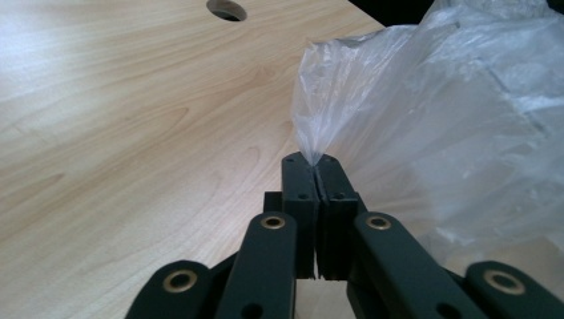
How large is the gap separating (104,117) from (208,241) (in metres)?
0.117

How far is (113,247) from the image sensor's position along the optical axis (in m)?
0.159

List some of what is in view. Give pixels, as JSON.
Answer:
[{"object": "film", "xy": [426, 113]}]

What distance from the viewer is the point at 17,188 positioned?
16.0cm

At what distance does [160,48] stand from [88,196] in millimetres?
158

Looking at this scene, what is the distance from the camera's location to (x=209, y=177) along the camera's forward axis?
20.5 centimetres

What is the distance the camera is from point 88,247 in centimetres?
15.5

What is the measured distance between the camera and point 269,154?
0.236 metres

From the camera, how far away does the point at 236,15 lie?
349 mm

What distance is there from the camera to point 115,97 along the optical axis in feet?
0.714

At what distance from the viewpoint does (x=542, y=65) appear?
16.1 centimetres

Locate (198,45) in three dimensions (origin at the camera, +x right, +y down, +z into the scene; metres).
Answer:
(-0.084, -0.114, 0.289)

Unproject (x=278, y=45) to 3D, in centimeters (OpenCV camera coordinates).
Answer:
(-0.4, -13.4, 33.8)

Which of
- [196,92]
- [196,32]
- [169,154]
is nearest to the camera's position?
[169,154]

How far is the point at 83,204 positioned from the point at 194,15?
0.788 ft

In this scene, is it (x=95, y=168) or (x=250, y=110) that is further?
(x=250, y=110)

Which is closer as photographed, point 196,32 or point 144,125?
point 144,125

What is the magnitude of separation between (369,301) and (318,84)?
113 millimetres
